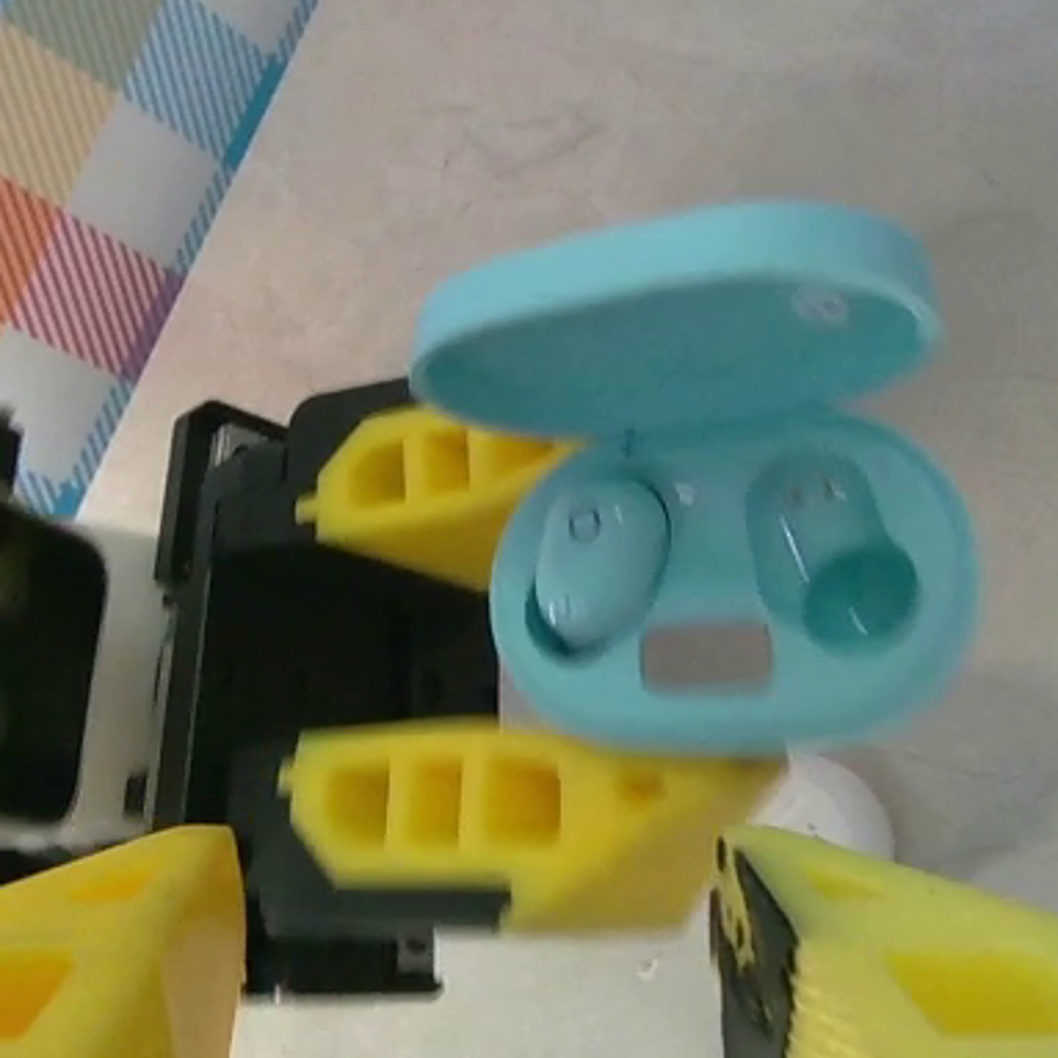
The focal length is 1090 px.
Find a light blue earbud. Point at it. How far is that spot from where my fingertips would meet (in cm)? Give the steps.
Where the fingertips would meet: pixel (474, 882), depth ~ 9.3 cm
Light blue earbud: pixel (600, 553), depth ~ 13.3 cm
Forward = object depth - fingertip depth = 13.3 - 9.3 = 4.0 cm
Right of the fingertips ~ 1.6 cm
Down from the fingertips ~ -2.5 cm
Distance = sqrt(forward**2 + right**2 + down**2) = sqrt(4.0**2 + 1.6**2 + (-2.5)**2) = 5.0 cm
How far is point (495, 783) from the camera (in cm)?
13.9
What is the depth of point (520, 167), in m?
0.535
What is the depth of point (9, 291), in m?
0.727
